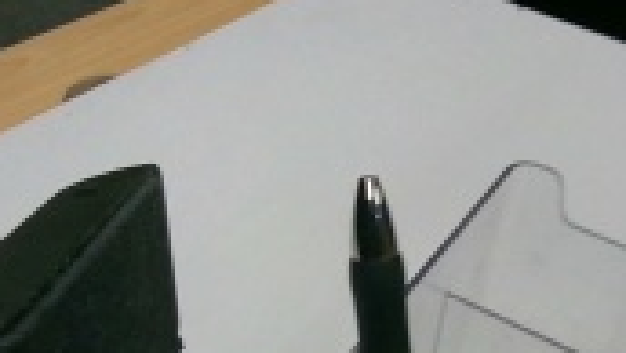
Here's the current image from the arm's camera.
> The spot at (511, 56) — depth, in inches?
19.6
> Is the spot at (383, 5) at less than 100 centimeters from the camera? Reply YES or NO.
YES
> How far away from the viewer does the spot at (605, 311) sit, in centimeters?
23.0
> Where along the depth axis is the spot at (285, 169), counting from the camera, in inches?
15.5
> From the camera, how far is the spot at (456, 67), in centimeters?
48.2
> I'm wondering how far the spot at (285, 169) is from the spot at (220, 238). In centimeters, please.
5.9
